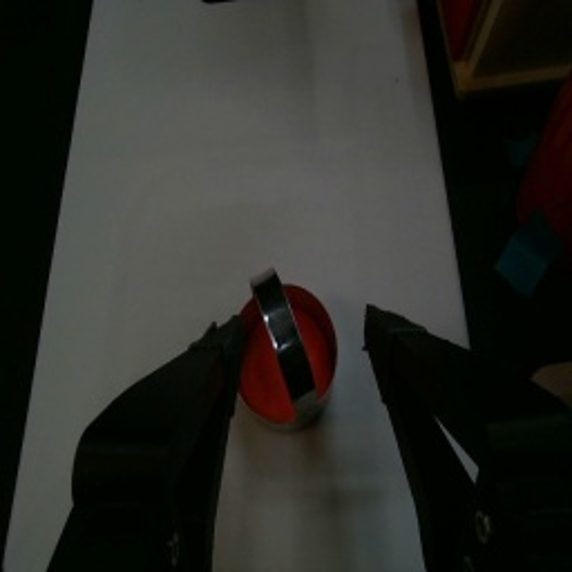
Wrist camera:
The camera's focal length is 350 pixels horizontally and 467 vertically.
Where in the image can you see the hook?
Not in view
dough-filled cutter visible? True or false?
True
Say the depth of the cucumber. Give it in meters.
Can't see any cucumber
